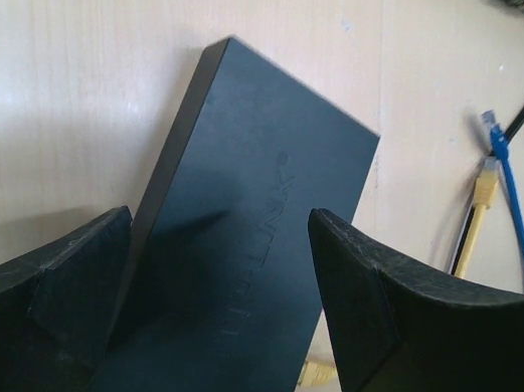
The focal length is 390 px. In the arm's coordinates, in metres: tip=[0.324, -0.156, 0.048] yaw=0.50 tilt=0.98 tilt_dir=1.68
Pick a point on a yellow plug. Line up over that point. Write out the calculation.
Yellow plug: pixel (316, 373)
Spot straight below the gripper: (209, 213)
Error right in the picture ≈ 0.069 m
Error up in the picture ≈ -0.091 m
Picture right, in the arm's axes = (cos(yaw), sin(yaw)) = (cos(0.50), sin(0.50)) = (0.878, 0.479)
Picture up, in the arm's axes = (-sin(yaw), cos(yaw)) = (-0.479, 0.878)
Move = error right * picture right + error up * picture up = 0.069 * (0.878, 0.479) + (-0.091) * (-0.479, 0.878) = (0.104, -0.047) m
New position = tip + move = (0.324, -0.156) + (0.104, -0.047) = (0.428, -0.203) m
Length of the move = sqrt(0.104^2 + (-0.047)^2) = 0.114 m
Lined up to begin with (within 0.02 m)? 0.114 >= 0.02, so no
